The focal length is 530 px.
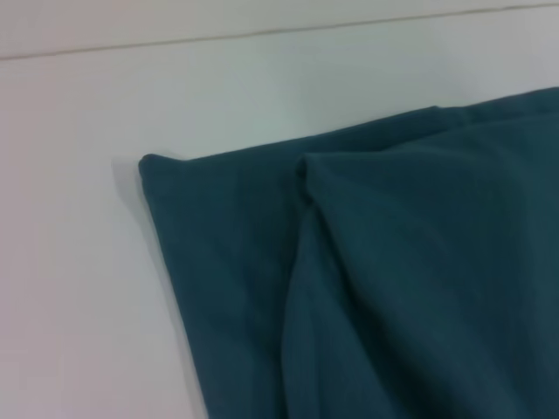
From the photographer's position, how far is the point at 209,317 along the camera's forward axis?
219 mm

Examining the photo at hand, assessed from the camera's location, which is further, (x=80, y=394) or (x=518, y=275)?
(x=518, y=275)

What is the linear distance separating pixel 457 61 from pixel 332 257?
0.595 ft

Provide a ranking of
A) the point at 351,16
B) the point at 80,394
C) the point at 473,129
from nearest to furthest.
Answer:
the point at 80,394, the point at 473,129, the point at 351,16

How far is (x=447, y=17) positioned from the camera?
0.353m

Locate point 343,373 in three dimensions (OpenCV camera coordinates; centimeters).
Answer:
(2.7, 6.2, 20.6)

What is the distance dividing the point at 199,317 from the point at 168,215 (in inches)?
1.95

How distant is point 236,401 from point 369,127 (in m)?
0.157

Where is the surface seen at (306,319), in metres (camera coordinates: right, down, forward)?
(0.013, 0.042, 0.210)

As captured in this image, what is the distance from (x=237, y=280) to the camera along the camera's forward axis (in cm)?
22.8

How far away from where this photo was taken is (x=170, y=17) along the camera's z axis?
312mm

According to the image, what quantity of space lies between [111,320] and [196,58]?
0.509 feet

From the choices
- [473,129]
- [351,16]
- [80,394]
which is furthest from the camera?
[351,16]

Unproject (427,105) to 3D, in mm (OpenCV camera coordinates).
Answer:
(89, -62, 309)

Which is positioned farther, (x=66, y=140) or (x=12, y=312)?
(x=66, y=140)

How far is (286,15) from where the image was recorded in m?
0.329

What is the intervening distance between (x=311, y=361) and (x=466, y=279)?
0.077 meters

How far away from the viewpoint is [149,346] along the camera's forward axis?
0.216 meters

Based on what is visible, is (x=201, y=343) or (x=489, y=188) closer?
(x=201, y=343)

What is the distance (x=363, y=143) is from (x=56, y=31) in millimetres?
177

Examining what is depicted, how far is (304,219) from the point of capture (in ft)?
0.754

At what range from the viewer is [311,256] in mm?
221

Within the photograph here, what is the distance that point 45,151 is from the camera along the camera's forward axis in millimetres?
254
